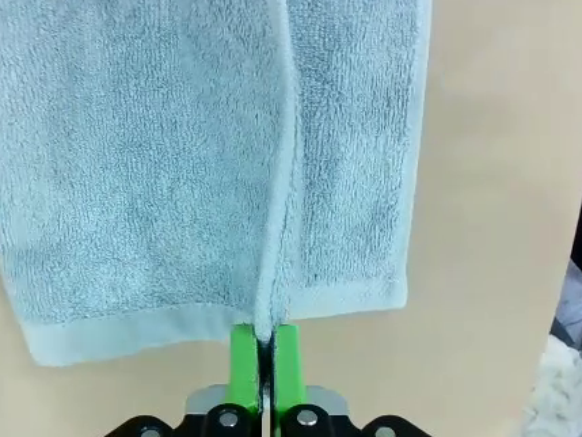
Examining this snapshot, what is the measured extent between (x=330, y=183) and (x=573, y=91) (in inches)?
5.64

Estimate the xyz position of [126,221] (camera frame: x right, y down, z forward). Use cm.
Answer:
(-6.7, 0.1, 19.5)

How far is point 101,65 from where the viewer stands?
17.2 centimetres

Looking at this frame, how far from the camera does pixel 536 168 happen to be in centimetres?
23.4

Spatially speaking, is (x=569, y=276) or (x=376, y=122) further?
(x=569, y=276)

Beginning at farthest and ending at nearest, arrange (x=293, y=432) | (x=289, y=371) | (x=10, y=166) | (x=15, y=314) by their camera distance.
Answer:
(x=15, y=314), (x=10, y=166), (x=289, y=371), (x=293, y=432)

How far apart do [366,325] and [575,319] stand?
1.698m

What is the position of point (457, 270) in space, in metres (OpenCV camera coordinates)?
(0.086, 0.026, 0.242)

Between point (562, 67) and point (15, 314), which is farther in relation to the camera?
point (562, 67)

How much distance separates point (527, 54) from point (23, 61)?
8.77 inches

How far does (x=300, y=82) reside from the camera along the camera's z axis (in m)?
0.190

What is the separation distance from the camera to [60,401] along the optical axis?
218 millimetres

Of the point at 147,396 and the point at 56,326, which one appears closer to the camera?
the point at 56,326

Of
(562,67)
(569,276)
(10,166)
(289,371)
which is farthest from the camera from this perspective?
(569,276)

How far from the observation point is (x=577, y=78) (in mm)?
222

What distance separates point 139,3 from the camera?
0.549ft

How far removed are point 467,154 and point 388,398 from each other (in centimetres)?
14.1

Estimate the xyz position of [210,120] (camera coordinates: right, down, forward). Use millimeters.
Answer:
(-31, -39, 189)

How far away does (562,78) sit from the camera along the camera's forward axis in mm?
220

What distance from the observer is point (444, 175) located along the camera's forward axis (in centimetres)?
22.2

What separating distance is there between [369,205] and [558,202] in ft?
0.383

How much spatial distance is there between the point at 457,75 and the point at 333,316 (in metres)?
0.127

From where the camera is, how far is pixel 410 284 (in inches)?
9.36
